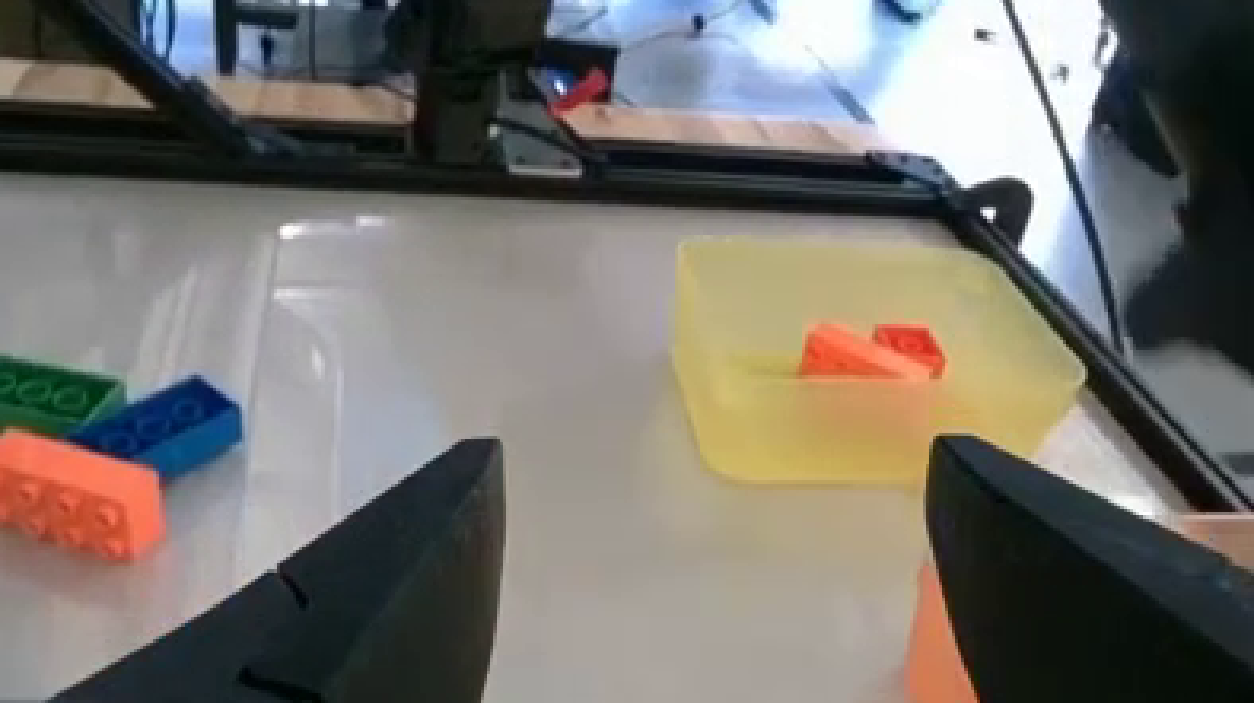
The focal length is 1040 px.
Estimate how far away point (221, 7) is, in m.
2.459
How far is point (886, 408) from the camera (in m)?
0.471
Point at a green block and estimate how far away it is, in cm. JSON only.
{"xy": [7, 392], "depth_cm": 42.8}
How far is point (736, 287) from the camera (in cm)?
56.1
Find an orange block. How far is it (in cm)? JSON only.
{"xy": [71, 497], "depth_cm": 37.9}
